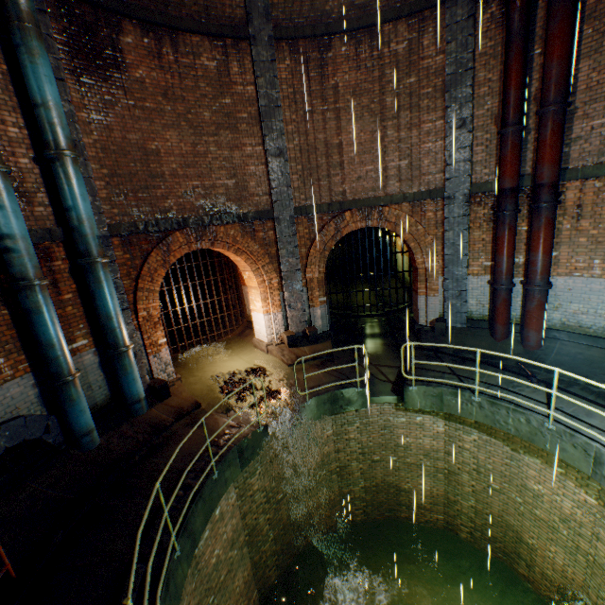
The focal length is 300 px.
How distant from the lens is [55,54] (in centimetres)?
620

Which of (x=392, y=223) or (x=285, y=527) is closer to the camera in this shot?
(x=285, y=527)

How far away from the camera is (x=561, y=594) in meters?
6.98

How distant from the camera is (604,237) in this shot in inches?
289

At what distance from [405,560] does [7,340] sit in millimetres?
12719

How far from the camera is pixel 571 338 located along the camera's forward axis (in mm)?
8273

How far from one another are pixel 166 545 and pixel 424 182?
10.8m

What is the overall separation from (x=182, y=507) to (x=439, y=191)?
1028cm

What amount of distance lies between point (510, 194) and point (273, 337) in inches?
328

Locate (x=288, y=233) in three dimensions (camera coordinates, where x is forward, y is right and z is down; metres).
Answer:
(10.10, -0.46, -2.29)

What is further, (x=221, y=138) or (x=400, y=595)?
(x=400, y=595)

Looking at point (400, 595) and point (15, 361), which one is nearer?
point (15, 361)

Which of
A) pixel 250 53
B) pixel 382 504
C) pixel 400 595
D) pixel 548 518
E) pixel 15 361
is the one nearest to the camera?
pixel 15 361

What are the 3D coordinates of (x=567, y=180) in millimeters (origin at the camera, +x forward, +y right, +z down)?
(7543, 6612, -3053)

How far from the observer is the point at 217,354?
1189cm

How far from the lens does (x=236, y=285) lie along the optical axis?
13.1 metres

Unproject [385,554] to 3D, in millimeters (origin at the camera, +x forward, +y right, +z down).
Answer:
(10188, 2786, 8484)

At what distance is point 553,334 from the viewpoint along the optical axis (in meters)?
8.58

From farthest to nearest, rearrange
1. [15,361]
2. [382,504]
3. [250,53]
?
[382,504]
[250,53]
[15,361]

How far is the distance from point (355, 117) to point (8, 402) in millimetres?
11189

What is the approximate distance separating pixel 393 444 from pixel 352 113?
10.2 m

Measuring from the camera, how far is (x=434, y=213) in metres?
9.70

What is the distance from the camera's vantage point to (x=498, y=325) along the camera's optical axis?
905 centimetres
